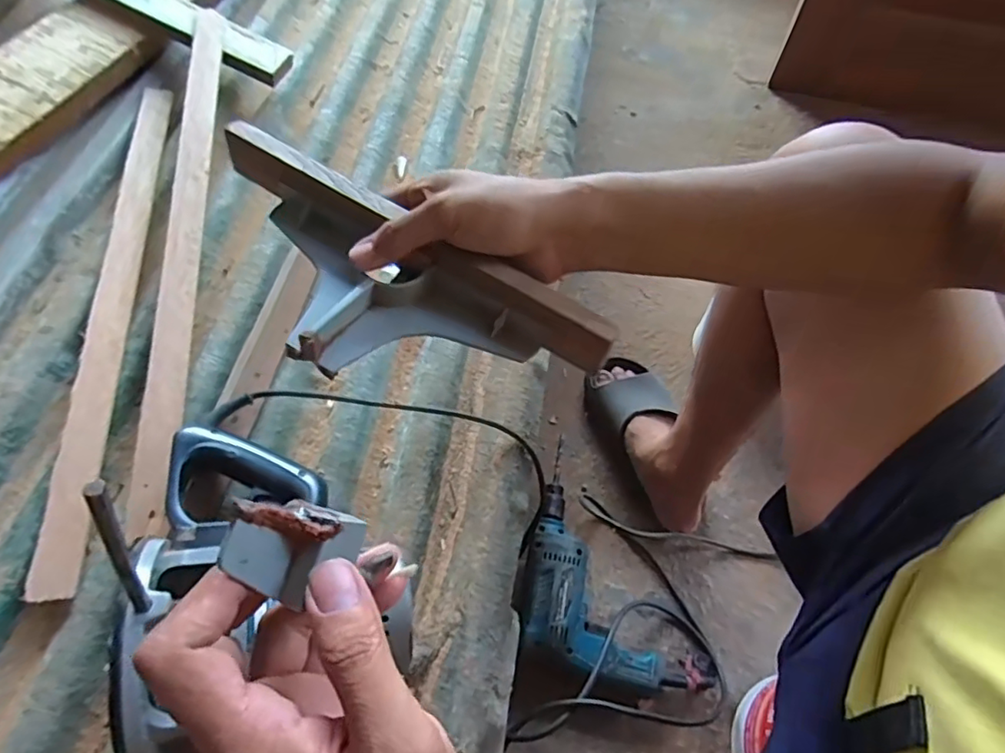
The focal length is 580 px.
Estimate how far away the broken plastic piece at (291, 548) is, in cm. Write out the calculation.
Opposite edges: (235, 508), (360, 551)
Physical span ≈ 4.9 cm
Apparent span = √((360 - 235)² + (551 - 508)²) = 132 px
Depth = focal length · physical span / apparent span = 580 · 4.9 / 132 = 21.5 cm
